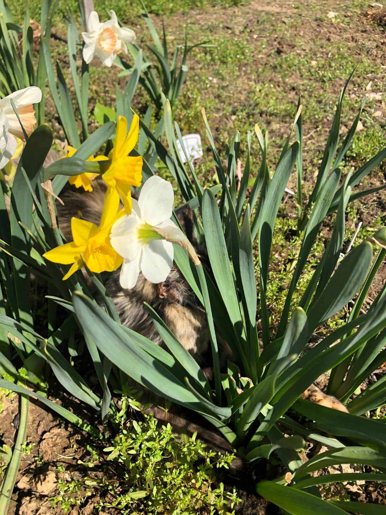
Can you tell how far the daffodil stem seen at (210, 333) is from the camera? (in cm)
Somewhere near 50 cm.
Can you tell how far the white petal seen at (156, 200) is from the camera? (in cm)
Somewhere near 40 cm.
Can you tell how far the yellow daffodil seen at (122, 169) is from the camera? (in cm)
Somewhere near 39 cm.
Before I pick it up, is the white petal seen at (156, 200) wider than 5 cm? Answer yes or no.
No
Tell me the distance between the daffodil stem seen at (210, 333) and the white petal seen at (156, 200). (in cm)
Looks like 16 cm.
